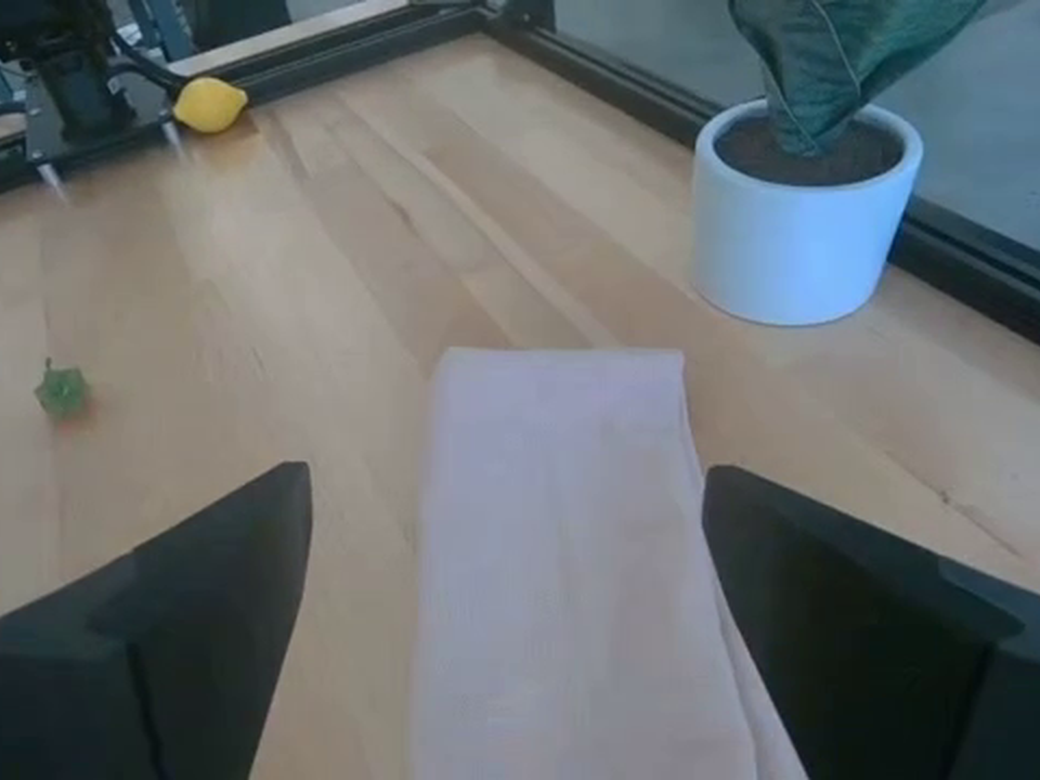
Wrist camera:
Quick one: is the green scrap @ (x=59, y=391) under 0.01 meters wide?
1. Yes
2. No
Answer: 2.
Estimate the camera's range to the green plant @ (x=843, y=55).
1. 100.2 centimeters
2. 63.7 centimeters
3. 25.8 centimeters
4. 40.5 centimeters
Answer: 3.
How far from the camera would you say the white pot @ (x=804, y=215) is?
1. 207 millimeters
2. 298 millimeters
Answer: 2.
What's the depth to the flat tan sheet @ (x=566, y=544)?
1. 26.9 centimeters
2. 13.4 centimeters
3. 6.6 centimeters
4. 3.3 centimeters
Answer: 1.
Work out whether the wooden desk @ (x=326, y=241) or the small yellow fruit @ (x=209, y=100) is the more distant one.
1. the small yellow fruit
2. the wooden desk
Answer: 1.
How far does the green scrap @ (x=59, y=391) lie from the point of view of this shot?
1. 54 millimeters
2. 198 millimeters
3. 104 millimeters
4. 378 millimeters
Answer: 4.
